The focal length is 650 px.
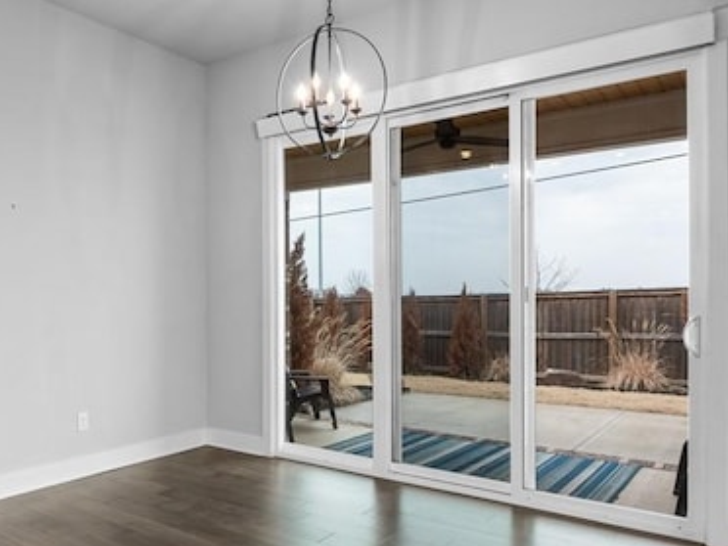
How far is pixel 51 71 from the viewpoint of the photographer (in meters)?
4.00

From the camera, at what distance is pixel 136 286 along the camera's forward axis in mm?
4534

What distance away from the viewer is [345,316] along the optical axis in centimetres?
460

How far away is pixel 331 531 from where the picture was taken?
3208 mm

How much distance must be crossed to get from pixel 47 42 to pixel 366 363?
9.61 feet

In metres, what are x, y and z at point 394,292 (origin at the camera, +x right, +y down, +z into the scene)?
(0.18, 0.13, 4.30)

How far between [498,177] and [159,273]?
249cm

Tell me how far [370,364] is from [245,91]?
7.56 feet

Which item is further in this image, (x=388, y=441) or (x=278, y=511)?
(x=388, y=441)

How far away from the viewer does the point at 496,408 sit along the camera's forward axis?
3.93 meters

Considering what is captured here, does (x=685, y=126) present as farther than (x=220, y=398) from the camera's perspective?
No

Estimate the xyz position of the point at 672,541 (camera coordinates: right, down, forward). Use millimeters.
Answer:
(1465, 1295, 3246)

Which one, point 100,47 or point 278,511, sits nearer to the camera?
point 278,511

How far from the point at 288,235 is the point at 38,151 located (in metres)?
1.83

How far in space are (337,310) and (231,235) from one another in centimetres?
107

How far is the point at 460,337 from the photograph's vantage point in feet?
13.4

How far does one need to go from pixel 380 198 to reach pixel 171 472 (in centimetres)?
230

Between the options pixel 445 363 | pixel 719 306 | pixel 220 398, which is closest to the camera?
pixel 719 306

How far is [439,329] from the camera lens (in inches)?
164

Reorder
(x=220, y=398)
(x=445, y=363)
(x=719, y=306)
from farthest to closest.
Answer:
1. (x=220, y=398)
2. (x=445, y=363)
3. (x=719, y=306)

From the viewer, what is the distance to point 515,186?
3862 millimetres

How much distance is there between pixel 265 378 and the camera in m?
4.74

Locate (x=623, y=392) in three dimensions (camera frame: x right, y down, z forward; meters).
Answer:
(1.39, 0.66, 3.68)
